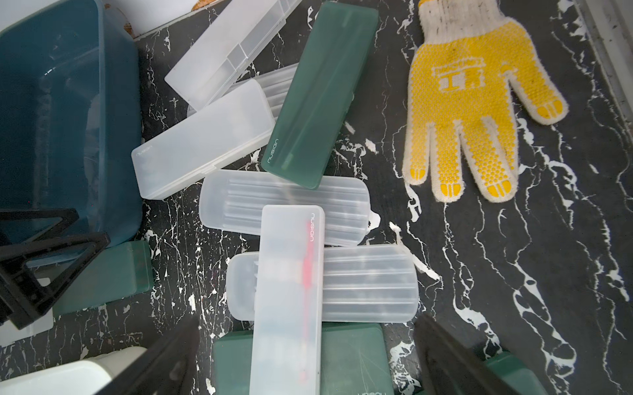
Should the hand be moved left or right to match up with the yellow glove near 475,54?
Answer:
In this image, the yellow glove near 475,54 sits on the gripper's right.
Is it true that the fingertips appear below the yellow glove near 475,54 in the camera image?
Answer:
Yes.
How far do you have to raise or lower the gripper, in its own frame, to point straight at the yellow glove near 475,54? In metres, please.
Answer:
For the arm to point straight at the yellow glove near 475,54, its up/down shift in gripper coordinates is 0.113 metres up.
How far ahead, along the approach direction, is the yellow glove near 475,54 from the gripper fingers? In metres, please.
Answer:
The axial distance from the jaws to the yellow glove near 475,54 is 0.230 metres.
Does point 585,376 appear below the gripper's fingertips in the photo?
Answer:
Yes.
